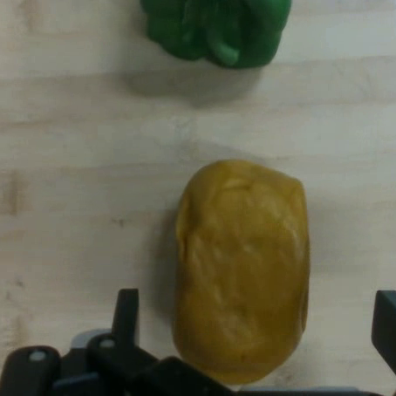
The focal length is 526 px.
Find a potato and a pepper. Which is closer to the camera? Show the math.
Potato: pixel (241, 266), depth ≈ 20.0 cm
Pepper: pixel (219, 27), depth ≈ 23.4 cm
Comparison: 20.0 < 23.4
Closer to the camera: potato
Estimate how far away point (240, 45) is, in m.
0.24
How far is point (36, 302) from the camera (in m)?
0.25
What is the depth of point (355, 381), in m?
0.24
